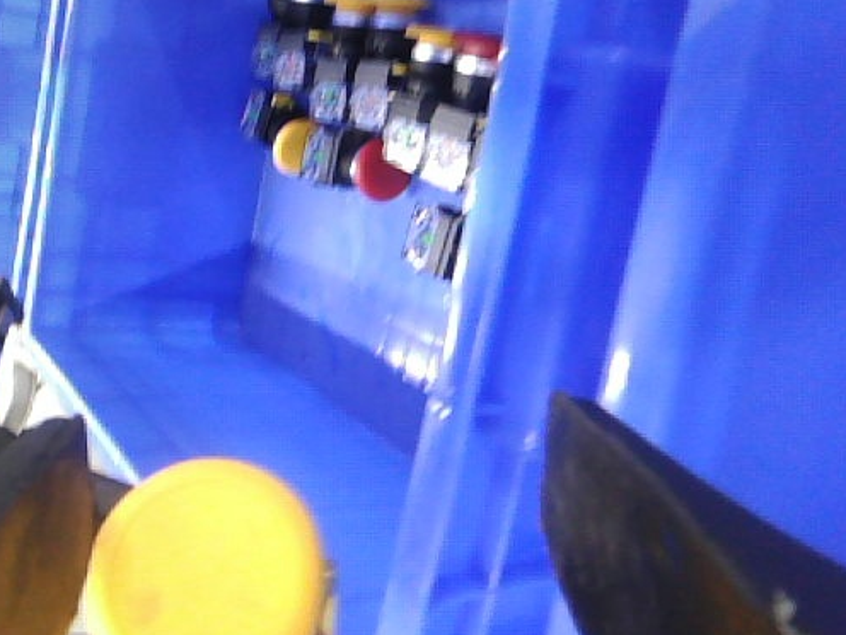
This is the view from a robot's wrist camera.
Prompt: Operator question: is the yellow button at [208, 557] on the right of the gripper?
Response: no

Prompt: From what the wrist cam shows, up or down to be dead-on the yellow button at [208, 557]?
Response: down

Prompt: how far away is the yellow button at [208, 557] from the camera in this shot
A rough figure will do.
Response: 5 inches

